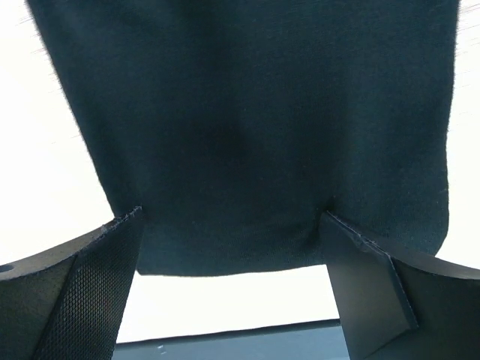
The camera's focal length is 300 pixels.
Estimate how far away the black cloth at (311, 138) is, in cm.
14.1
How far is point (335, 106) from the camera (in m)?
0.12
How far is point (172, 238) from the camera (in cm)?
16.1
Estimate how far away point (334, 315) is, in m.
0.18
